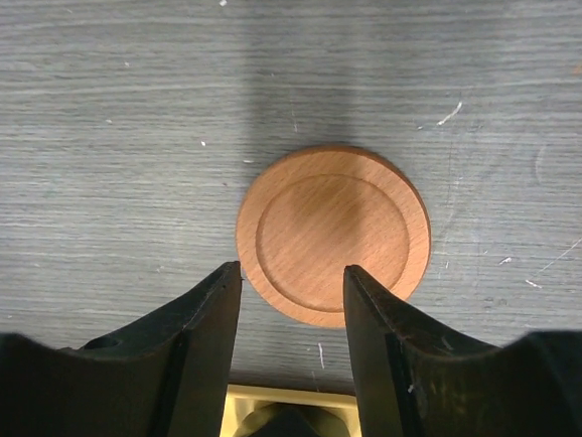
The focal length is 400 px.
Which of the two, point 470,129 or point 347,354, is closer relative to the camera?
point 470,129

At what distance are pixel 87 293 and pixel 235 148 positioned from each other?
122mm

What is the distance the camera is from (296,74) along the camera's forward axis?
0.537 ft

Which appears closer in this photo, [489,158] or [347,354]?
[489,158]

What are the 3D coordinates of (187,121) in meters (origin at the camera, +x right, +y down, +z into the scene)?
(-0.046, -0.043, 0.177)

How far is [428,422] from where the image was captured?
0.059m

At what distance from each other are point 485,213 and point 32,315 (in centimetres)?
25.2

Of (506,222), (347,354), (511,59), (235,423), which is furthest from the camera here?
(235,423)

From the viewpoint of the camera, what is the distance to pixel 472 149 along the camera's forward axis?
164 millimetres

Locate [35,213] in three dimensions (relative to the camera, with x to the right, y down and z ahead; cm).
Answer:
(-13.3, -0.2, 20.6)

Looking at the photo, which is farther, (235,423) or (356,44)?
(235,423)

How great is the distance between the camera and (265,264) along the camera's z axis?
0.192m

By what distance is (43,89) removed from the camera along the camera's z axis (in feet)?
0.595

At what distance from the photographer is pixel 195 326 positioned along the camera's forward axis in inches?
3.36

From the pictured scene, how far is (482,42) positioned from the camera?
0.492 feet

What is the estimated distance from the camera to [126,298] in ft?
0.711

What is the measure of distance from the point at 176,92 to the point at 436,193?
0.401 feet

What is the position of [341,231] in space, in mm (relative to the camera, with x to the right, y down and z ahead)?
(23, 6, 181)

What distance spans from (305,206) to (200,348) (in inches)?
3.96

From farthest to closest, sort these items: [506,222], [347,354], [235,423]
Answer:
1. [235,423]
2. [347,354]
3. [506,222]

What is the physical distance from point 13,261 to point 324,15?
8.12 inches

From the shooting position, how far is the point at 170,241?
20.0 cm

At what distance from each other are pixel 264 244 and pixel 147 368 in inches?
5.16
